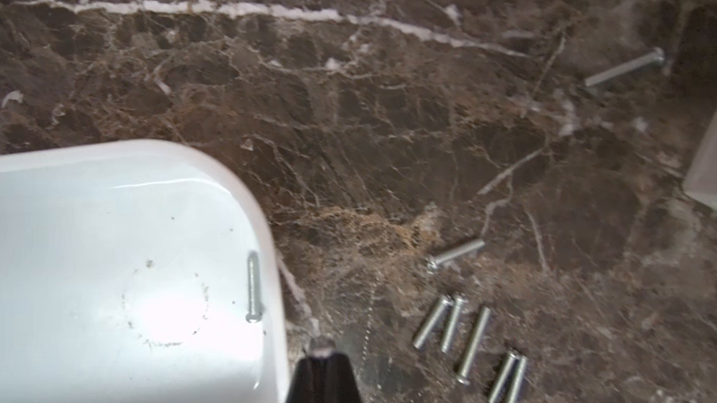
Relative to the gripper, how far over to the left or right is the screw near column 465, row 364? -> Right by 8.5 cm.
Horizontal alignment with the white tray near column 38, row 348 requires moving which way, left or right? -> Left.
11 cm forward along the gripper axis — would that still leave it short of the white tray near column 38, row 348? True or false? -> False.
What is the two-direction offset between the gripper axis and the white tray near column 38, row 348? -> Left by 15.6 cm, down by 8.2 cm.
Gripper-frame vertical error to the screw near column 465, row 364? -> Down by 9.4 cm.
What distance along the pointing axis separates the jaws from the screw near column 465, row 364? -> 7.7 cm.
